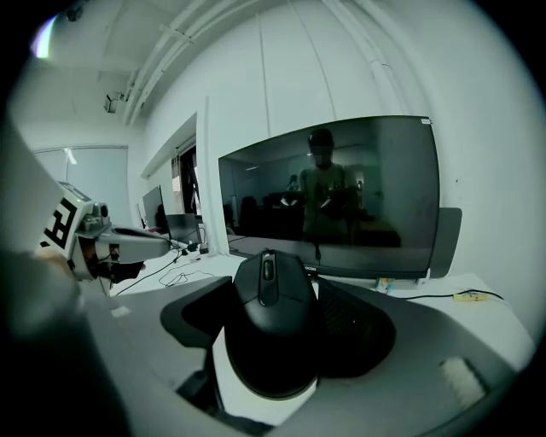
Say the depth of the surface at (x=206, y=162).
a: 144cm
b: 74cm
b
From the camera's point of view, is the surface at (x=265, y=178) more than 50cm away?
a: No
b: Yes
a
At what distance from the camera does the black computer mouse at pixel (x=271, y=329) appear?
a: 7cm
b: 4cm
a
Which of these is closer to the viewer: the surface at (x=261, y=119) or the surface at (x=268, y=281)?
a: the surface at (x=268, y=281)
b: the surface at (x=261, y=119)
a
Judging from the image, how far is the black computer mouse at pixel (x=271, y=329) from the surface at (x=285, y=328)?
1cm
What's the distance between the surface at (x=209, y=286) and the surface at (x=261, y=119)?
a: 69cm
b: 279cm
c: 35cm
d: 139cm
a
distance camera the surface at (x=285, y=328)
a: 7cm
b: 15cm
a
